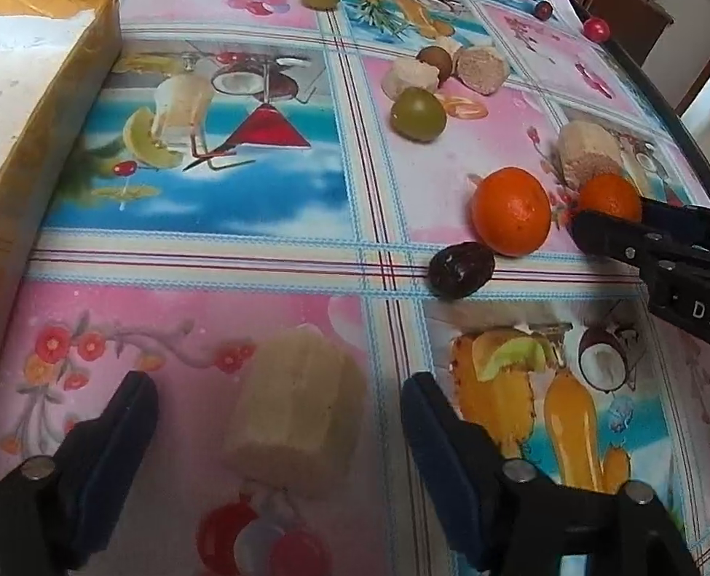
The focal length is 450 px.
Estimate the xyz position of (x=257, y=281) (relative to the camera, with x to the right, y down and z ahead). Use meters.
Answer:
(-0.032, -0.002, 0.143)

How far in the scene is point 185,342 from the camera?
12.6 centimetres

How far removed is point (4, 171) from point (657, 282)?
0.208 m

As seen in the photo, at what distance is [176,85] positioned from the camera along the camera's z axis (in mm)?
179

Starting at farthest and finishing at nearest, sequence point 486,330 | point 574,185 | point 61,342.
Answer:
point 574,185 > point 486,330 > point 61,342

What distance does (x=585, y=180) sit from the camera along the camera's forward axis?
0.213m

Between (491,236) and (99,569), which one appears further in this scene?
(491,236)

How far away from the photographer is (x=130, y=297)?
0.127 m

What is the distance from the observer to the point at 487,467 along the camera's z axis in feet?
0.269

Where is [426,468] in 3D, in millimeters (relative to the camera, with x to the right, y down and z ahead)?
(18, 42, 99)

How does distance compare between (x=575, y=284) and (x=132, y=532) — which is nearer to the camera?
(x=132, y=532)

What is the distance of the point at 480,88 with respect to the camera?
0.780 ft

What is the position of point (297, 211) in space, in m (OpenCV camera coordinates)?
(-0.021, -0.028, 0.162)

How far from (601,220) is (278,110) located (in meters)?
0.155

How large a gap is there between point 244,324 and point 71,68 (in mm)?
110

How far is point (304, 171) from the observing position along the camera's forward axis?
17.2cm

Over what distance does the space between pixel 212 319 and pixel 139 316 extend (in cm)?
2.3

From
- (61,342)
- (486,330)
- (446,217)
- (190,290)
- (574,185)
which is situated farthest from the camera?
(574,185)

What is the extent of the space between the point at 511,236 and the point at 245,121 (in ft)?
0.390

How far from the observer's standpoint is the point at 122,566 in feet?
0.293

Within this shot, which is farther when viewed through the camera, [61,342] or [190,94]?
[190,94]

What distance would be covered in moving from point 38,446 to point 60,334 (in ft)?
0.117

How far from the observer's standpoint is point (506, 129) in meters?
0.230
